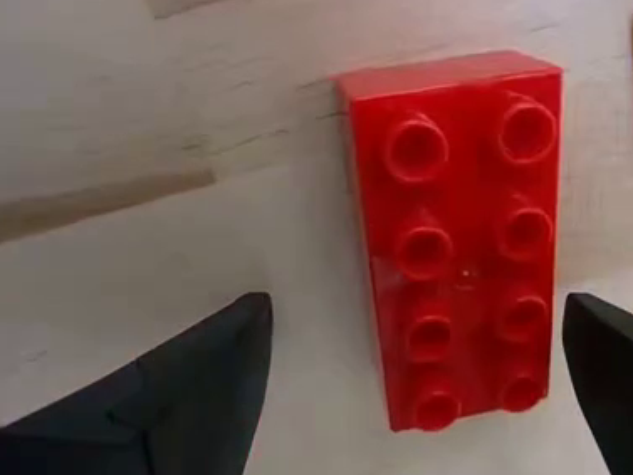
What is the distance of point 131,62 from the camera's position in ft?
0.285

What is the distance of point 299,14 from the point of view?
85 millimetres

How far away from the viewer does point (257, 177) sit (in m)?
0.097

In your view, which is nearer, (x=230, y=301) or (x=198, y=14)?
(x=198, y=14)

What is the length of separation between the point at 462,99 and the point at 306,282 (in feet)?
0.164

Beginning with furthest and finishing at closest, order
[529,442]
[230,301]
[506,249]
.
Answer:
[529,442] > [230,301] > [506,249]

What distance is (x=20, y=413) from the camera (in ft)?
0.381

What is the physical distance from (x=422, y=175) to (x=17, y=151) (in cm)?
6.5

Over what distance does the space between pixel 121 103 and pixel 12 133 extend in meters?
0.018

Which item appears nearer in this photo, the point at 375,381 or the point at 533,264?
the point at 533,264

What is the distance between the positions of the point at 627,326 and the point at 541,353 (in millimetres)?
15

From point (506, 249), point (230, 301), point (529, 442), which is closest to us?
point (506, 249)

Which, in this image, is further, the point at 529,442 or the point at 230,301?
the point at 529,442

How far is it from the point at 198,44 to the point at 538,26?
0.056m

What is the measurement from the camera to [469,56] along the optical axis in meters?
0.089

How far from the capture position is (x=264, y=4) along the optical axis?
8.4 cm

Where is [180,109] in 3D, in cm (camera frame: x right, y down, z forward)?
(-2.2, -2.1, 9.1)

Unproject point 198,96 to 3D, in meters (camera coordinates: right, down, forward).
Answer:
(-0.019, -0.023, 0.090)

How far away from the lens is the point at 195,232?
10.1cm

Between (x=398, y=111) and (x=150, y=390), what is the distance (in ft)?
0.156

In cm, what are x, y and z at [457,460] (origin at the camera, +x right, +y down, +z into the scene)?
(3.6, 5.7, 13.6)

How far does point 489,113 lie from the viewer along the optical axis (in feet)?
0.242

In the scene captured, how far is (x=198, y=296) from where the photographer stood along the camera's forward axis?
0.107m
